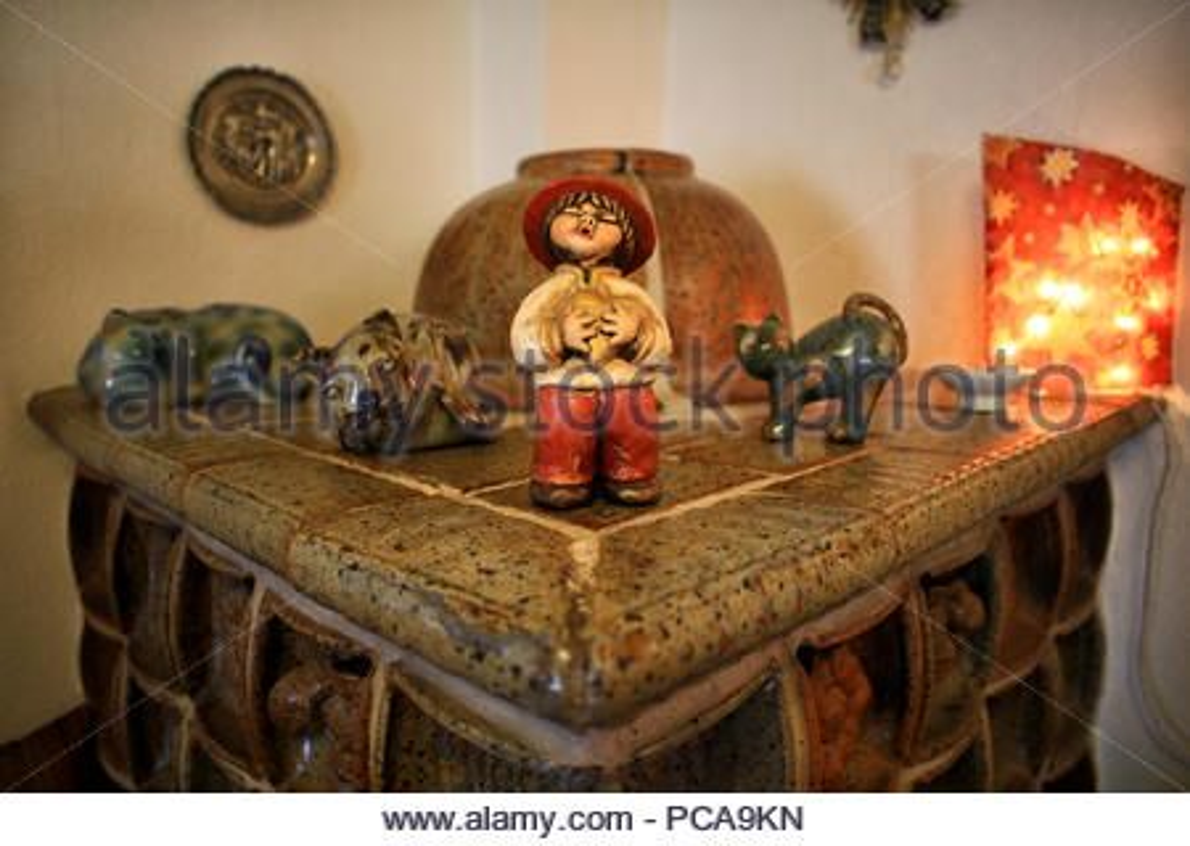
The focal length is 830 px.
Input: Distance of the red hat on figurine located at [601, 189] from the lens?
A) 292 mm
B) 151 mm
C) 1095 mm
D) 566 mm
Output: D)
Input: Compute the depth of the large ceramic pot located at [678, 273] in camera coordinates.
A) 890 mm
B) 479 mm
Output: A)
Input: Say the depth of the green glazed ceramic object located at [191, 355].
A) 880 mm
B) 491 mm
Output: A)
Input: What is the depth value of the illuminated star lamp located at [1080, 263]?
A) 4664 mm
B) 1000 mm
C) 10074 mm
D) 2159 mm
Output: B)
Input: Compute the depth of the point at [963, 204] in camera coordinates.
A) 1098 mm
B) 677 mm
C) 417 mm
D) 257 mm
Output: A)
